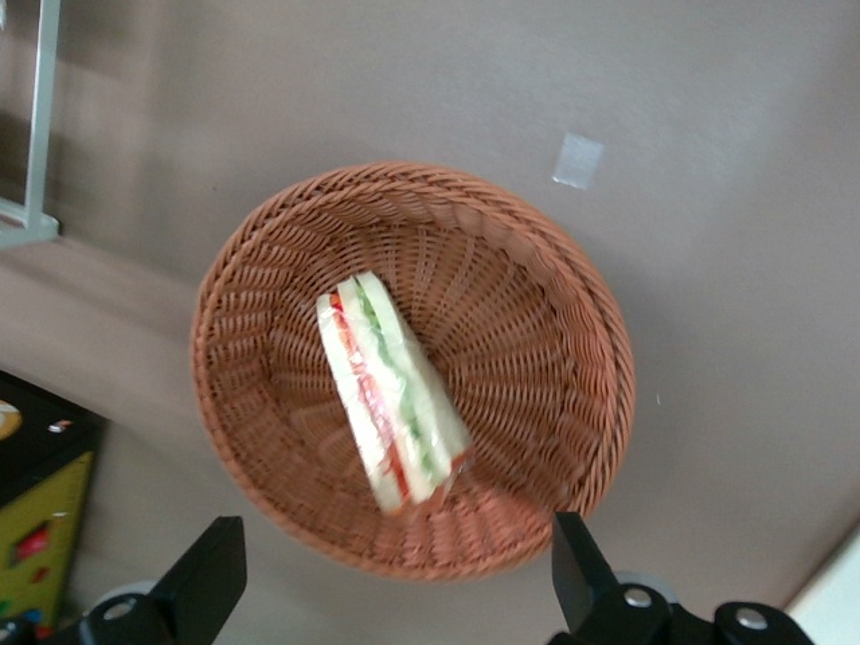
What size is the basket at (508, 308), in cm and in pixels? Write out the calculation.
Real size ≈ 28.8 cm
Edges: (194, 370), (632, 370)
Size in the image = 632 − 194 = 438 px
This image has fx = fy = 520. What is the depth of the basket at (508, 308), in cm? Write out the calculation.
Depth = focal length × real size / size in the image = 520 × 28.8 / 438 = 34.2 cm
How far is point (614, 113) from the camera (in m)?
0.326
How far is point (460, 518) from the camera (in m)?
0.400
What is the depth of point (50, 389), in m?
0.451
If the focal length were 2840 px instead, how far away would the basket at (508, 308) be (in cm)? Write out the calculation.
Depth = focal length × real size / size in the image = 2840 × 28.8 / 438 = 186.7 cm
